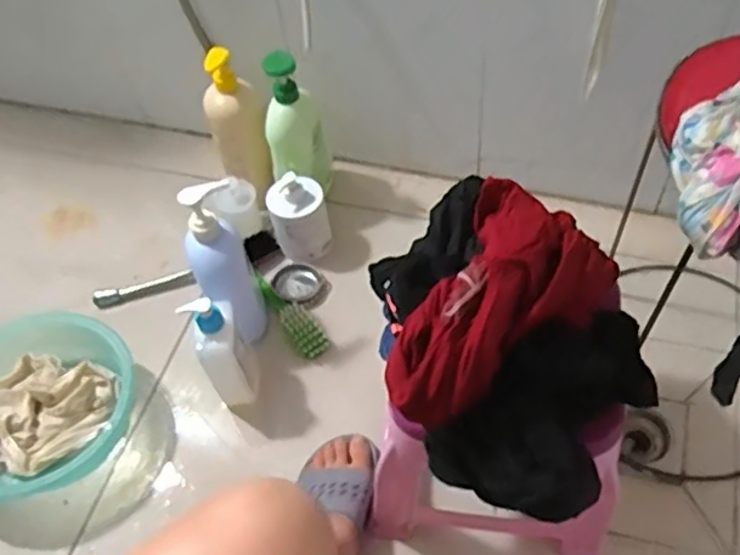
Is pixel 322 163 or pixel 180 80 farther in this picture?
pixel 180 80

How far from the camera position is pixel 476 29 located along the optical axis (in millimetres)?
1095

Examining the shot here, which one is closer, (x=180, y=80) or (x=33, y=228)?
(x=33, y=228)

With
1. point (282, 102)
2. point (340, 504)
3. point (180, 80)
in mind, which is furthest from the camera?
point (180, 80)

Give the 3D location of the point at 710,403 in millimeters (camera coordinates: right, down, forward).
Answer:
(489, 181, 940)

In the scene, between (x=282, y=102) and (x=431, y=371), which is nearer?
(x=431, y=371)

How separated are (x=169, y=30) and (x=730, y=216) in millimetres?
1338

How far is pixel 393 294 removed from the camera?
61.6cm

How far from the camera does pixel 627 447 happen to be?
3.249ft

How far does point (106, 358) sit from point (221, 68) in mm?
448

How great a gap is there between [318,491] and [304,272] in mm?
396

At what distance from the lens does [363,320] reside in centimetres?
112.5

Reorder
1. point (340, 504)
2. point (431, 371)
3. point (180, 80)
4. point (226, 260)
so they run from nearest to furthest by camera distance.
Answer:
point (431, 371)
point (340, 504)
point (226, 260)
point (180, 80)

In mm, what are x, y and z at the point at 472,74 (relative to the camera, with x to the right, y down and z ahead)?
(170, -331, 1156)

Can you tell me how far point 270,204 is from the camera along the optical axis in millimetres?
1088

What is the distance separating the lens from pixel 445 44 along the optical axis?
1107 millimetres

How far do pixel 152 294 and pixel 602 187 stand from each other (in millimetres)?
815

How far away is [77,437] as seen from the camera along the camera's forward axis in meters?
0.983

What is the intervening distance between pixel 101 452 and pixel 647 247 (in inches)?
35.47

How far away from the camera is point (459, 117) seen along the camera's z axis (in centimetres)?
121.6

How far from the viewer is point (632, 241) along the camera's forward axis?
3.792 ft

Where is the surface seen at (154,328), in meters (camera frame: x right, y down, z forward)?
(-0.334, 0.083, 1.135)

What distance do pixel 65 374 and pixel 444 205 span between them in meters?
0.622
